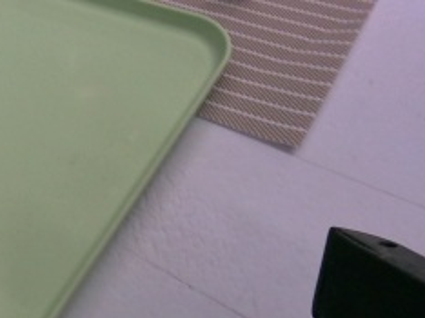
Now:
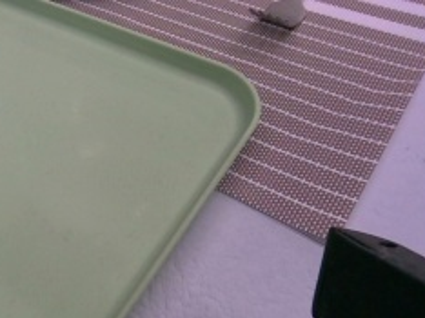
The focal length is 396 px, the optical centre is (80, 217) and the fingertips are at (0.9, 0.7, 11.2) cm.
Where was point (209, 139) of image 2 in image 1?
[188, 77]
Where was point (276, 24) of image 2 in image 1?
out of view
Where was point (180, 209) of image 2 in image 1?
[166, 133]
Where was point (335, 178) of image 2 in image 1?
[295, 99]
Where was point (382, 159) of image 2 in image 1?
[335, 82]
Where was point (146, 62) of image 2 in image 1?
[131, 20]
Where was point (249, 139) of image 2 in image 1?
[222, 74]
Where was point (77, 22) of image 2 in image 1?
out of view
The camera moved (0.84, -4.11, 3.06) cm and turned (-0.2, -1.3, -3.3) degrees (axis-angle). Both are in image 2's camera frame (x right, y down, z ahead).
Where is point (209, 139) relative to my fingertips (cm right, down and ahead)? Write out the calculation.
Match in image 1: (188, 77)
Lens distortion: small
Without the rotation = (188, 77) rotated by (0.2, 1.3, 3.3) degrees = (206, 81)
Parallax in y = 81 − 139 = -58 px
Pixels from centre = 81 − 217 = -136 px
Depth = (focal length × move down − pixels from centre × move ahead) ÷ parallax = (396 × (-4.11) − (-136) × 3.06) ÷ (-58) = (-1627.56 − (-416.16)) ÷ (-58) = -1211.4 ÷ (-58) = 20.9 cm
Right of the camera = (x − centre x) × depth ÷ focal length = (209 − 80) × 20.9 ÷ 396 = 6.8 cm
Down from the camera = (y − centre y) × depth ÷ focal length = (139 − 217) × 20.9 ÷ 396 = -4.1 cm
From the fingertips = (right, down, depth) − fingertips = (6.8, -4.1, 20.9) − (0.9, 0.7, 11.2) = (5.9, -4.8, 9.7) cm
Is that point where the fingertips would close? no
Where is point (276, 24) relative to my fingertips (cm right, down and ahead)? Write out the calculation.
Match in image 1: out of view, so can't triangulate
Depth ≈ 24.7 cm
Right of the camera ≈ 12.3 cm
Down from the camera ≈ -12.2 cm
From the fingertips = (right, down, depth) − fingertips = (12.3, -12.2, 24.7) − (0.9, 0.7, 11.2) = (11.4, -12.9, 13.5) cm
Is that point where the fingertips would close? no
